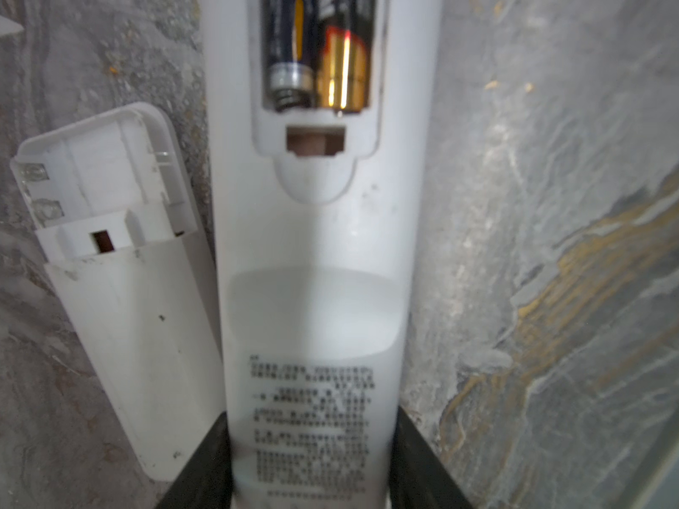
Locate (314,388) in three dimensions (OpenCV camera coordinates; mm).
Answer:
(-7, 32, 72)

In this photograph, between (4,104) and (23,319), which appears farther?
(23,319)

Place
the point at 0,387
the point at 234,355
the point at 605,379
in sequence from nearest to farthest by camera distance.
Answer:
the point at 234,355
the point at 605,379
the point at 0,387

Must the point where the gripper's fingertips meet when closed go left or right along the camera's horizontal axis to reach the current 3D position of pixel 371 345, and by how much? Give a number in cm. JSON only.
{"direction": "right", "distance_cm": 1.9}

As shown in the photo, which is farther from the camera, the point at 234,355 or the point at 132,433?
the point at 132,433

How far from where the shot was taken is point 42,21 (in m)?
0.077

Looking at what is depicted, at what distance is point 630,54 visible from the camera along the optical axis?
2.85 inches

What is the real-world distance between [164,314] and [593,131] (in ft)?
0.400

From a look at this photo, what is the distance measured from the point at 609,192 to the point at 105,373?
6.31 inches

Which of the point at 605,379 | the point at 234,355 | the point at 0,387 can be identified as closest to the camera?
the point at 234,355

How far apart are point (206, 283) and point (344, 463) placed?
63 millimetres

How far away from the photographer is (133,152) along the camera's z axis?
0.081 metres

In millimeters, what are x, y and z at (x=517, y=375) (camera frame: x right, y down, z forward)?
(57, 37, 98)

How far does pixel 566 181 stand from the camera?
0.265 feet

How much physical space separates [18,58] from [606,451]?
224 millimetres

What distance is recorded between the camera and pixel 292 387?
0.071 m

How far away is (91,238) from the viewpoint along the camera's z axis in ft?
0.258

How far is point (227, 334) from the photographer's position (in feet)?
0.228

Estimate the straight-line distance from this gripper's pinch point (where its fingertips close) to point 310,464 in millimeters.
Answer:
15

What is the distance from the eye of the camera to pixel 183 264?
0.259ft

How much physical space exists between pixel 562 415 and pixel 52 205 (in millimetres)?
179

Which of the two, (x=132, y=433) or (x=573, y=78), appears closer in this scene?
(x=573, y=78)

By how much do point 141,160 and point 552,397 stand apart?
14.7 cm

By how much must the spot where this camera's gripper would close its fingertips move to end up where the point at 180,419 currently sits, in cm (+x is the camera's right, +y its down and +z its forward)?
(-4.4, 0.0, 0.1)

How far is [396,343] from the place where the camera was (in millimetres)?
73

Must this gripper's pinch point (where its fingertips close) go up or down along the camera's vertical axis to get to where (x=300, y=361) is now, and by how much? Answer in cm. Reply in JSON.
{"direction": "up", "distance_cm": 2.9}

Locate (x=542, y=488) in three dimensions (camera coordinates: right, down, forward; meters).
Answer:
(0.073, 0.080, 0.110)
